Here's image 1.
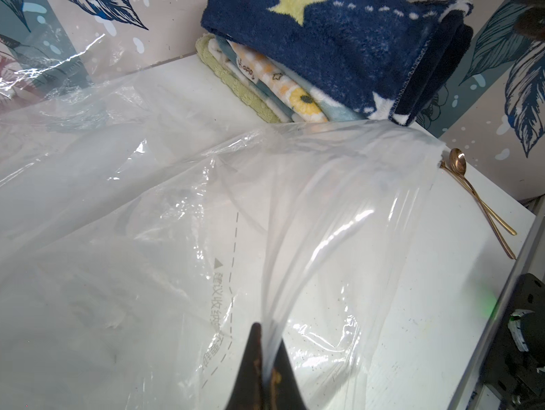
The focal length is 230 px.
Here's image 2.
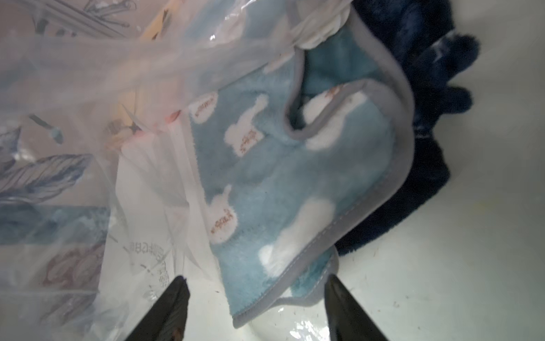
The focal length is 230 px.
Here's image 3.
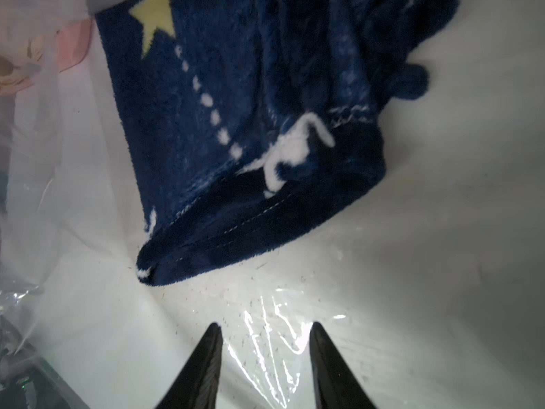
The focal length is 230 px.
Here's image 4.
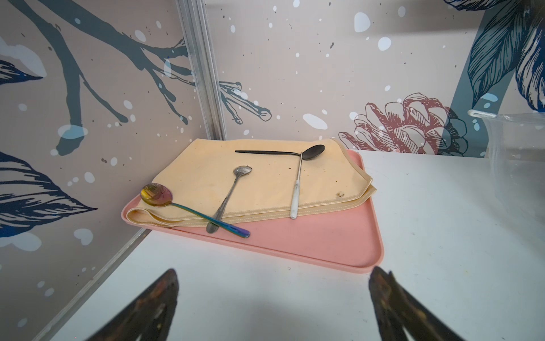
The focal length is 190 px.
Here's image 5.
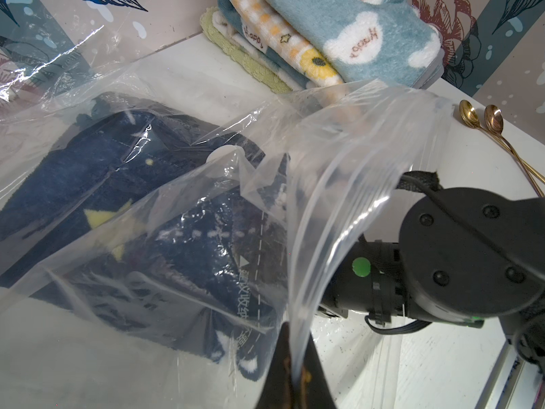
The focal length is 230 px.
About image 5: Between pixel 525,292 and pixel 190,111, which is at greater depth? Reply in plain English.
Pixel 190,111 is farther.

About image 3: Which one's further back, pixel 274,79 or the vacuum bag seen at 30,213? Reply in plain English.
I think the vacuum bag seen at 30,213.

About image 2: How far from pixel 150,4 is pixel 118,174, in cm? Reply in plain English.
Somewhere around 41.7 centimeters.

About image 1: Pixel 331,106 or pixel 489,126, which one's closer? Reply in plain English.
The closer one is pixel 331,106.

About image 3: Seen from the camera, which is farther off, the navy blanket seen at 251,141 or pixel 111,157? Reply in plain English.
My answer is pixel 111,157.

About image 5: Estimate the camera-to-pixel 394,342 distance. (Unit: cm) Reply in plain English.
Pixel 394,342 sits about 25.4 centimeters away.

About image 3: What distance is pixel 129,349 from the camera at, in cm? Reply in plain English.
23.2 centimeters from the camera.

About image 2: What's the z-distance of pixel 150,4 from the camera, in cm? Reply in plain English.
55.4 centimeters from the camera.

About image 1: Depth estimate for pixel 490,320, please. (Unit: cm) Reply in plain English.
Its depth is about 35.0 centimeters.

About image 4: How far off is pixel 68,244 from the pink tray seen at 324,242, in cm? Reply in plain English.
Close to 33.4 centimeters.

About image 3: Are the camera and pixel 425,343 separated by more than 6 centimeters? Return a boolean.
True

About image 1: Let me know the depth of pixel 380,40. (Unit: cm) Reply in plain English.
Roughly 28.3 centimeters.

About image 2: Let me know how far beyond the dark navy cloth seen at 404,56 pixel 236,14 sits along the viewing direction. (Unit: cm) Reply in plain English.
Close to 7.8 centimeters.

